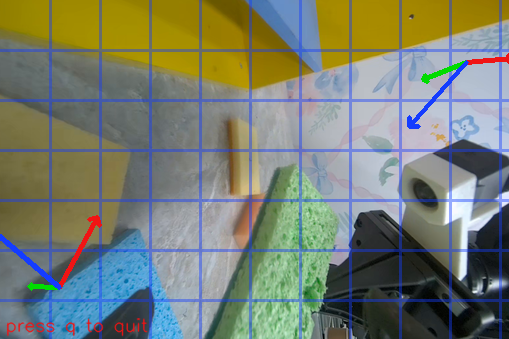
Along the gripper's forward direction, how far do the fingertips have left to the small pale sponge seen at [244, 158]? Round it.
~27 centimeters

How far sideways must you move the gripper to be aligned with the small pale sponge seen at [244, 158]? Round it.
Left 2 centimeters

